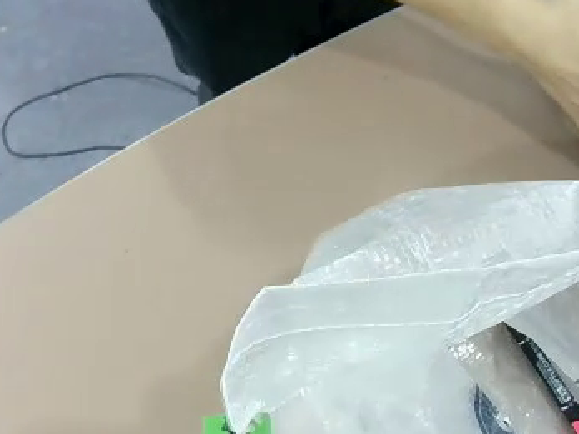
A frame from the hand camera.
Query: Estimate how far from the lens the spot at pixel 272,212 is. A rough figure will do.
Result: about 0.38 meters
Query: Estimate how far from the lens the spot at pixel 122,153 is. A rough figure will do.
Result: about 0.39 meters
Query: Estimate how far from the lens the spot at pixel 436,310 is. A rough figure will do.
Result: about 0.16 meters
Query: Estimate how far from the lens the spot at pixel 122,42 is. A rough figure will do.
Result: about 1.49 meters
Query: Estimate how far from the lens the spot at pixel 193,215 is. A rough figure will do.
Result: about 0.37 meters
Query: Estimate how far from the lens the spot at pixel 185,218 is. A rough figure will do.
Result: about 0.37 meters
